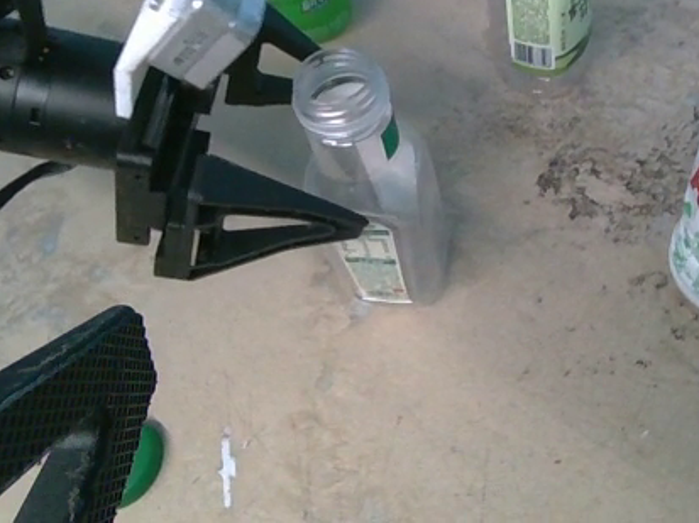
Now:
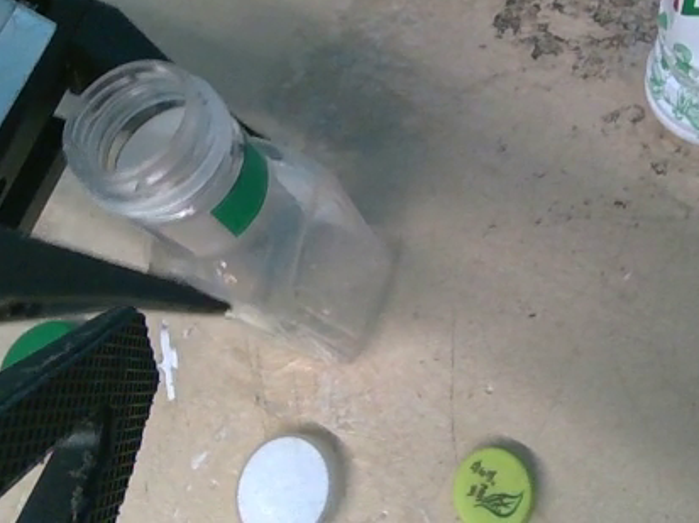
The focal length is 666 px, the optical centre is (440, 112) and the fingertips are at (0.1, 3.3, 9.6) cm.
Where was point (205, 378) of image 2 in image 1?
[259, 489]
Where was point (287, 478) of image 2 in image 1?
out of view
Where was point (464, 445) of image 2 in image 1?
out of view
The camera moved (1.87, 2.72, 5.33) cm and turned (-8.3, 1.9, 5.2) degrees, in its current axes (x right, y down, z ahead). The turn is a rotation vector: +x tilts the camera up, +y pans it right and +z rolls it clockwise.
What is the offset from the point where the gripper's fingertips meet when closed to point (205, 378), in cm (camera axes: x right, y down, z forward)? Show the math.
Same point in image 1: (259, 489)
Lens distortion: small
Corrected for the turn = (259, 489) rotated by (8.3, -1.9, -5.2) degrees = (277, 388)
Disparity in x = 277 − 205 = 72 px
Pixels from centre = 277 − 440 = -163 px
Depth = (focal length × move right − pixels from centre × move ahead) ÷ disparity = (666 × 1.87 − (-163) × 5.33) ÷ 72 = (1245.42 − (-868.79)) ÷ 72 = 2114.21 ÷ 72 = 29.4 cm
Right of the camera = (x − centre x) × depth ÷ focal length = (205 − 440) × 29.4 ÷ 666 = -10.4 cm
Down from the camera = (y − centre y) × depth ÷ focal length = (378 − 112) × 29.4 ÷ 666 = 11.7 cm
Offset = (right, down, depth) − fingertips = (-10.4, 11.7, 29.4) − (0.1, 3.3, 9.6) = (-10.5, 8.4, 19.8) cm
If I closed now, would that point be between the fingertips? no
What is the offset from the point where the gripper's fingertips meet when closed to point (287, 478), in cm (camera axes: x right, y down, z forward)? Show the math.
Same point in image 1: out of view, so can't triangulate
Depth ≈ 25.6 cm
Right of the camera ≈ -6.0 cm
Down from the camera ≈ 14.2 cm
Offset = (right, down, depth) − fingertips = (-6.0, 14.2, 25.6) − (0.1, 3.3, 9.6) = (-6.1, 10.9, 16.0) cm
If I closed now, would that point be between the fingertips? no
